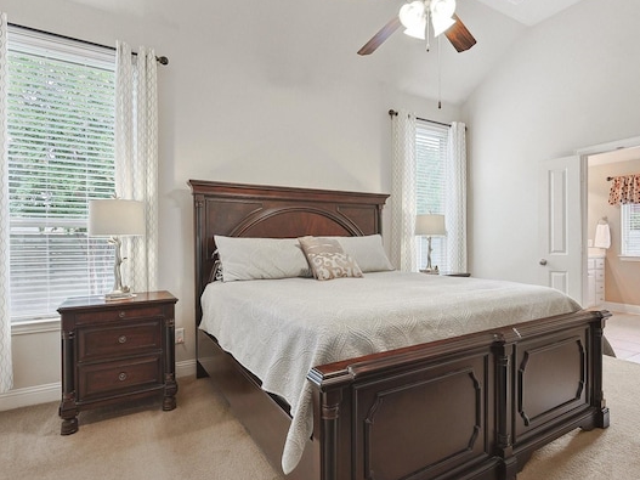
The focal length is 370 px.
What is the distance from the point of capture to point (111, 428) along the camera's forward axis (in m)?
2.31

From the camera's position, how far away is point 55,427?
2348 millimetres

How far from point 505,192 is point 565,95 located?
3.91 feet

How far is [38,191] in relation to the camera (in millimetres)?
2744

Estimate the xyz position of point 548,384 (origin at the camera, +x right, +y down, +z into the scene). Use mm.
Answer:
(1207, 763, 1943)

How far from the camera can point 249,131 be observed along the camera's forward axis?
3543mm

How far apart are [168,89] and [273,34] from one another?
1077 mm

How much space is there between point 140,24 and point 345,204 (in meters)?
2.34

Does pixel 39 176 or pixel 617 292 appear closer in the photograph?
pixel 39 176

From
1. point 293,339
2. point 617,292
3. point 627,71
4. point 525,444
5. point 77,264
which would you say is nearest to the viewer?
point 293,339

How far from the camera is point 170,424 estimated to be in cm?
234

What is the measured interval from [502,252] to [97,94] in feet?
14.8

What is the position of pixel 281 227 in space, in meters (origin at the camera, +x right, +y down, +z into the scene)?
(-0.36, -0.11, 3.54)

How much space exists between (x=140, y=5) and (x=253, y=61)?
3.16ft

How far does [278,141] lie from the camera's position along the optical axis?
369cm

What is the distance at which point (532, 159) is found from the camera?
4.32 m

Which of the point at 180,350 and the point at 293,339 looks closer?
the point at 293,339

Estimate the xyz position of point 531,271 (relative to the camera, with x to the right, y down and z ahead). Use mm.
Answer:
(2472, 369, 4321)

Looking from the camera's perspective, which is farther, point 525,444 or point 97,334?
point 97,334

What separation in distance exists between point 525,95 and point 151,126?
4.06 m

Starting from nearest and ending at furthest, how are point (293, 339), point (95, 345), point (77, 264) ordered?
1. point (293, 339)
2. point (95, 345)
3. point (77, 264)

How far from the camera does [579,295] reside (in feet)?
12.5

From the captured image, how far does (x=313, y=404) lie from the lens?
130 centimetres
